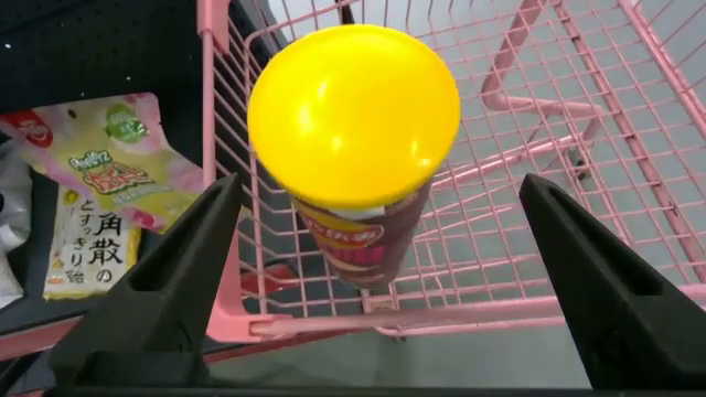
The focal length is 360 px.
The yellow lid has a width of 6.7 cm.
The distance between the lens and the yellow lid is 11.2 cm.
